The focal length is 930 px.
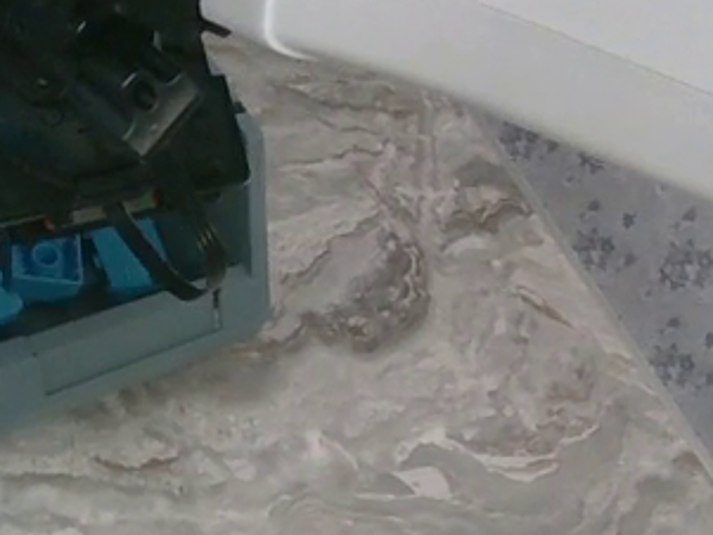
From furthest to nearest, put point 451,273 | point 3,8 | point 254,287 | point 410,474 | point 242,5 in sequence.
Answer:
point 451,273
point 410,474
point 254,287
point 3,8
point 242,5

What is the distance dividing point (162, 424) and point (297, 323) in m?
0.107

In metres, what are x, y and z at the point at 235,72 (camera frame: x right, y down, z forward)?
(-0.078, -0.127, 0.631)

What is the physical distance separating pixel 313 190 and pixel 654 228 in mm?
290

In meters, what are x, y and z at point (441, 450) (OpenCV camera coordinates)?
(0.050, 0.107, 0.534)

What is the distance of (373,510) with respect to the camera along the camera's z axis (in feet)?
1.607

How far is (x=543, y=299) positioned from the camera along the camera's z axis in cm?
65.6

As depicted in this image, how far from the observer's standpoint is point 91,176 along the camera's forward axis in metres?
0.306

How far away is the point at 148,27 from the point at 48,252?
10.43 inches

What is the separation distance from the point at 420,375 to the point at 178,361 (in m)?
0.172

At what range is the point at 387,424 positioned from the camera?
52.8 cm

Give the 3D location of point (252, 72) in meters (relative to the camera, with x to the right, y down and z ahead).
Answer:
(-0.068, -0.129, 0.639)

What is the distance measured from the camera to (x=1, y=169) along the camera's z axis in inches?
13.20

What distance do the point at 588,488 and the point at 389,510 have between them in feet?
0.500

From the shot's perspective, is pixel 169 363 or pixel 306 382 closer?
pixel 169 363

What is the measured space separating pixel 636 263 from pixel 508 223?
13.4 cm

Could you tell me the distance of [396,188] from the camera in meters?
0.645

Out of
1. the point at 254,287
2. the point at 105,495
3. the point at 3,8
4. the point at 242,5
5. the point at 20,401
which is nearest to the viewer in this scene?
the point at 242,5

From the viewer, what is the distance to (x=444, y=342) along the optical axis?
584 mm

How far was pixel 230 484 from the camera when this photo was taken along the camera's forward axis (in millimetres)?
460

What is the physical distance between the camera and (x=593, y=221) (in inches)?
30.17

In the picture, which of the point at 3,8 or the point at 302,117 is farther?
the point at 302,117

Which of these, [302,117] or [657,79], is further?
[302,117]
